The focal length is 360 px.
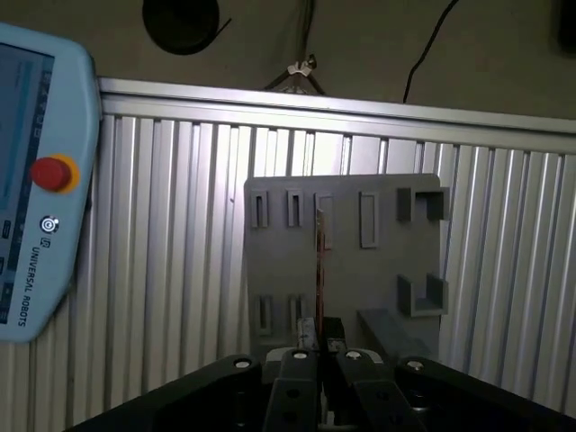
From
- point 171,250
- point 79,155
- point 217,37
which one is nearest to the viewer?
point 79,155

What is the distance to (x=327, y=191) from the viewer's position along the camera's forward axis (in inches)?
14.47

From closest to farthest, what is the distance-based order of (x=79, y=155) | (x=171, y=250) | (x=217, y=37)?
(x=79, y=155) → (x=171, y=250) → (x=217, y=37)

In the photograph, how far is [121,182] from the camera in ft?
1.200

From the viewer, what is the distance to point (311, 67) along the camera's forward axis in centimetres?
106.2

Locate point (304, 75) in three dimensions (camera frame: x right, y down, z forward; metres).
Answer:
(0.048, -0.429, 1.053)

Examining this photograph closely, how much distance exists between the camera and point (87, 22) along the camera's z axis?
1.114m

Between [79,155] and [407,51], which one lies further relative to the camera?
[407,51]

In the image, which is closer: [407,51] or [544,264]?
[544,264]

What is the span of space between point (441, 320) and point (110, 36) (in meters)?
1.244

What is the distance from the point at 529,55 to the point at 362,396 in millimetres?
1474

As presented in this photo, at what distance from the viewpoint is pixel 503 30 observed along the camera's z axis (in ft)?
3.844

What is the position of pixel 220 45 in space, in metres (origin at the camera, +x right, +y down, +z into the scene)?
(-0.216, -0.557, 1.130)

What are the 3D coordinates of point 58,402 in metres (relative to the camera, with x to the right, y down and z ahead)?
(-0.248, 0.197, 0.379)

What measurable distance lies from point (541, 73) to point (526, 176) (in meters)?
1.093

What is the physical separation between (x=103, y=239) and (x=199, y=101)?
0.175 meters

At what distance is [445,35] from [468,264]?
1064mm

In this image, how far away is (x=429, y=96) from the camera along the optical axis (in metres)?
1.172

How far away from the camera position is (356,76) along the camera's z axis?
1.155m

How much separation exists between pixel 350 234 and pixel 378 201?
45 mm

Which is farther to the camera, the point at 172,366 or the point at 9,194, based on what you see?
the point at 172,366

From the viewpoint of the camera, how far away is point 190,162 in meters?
0.370

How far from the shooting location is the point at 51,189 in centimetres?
31.8
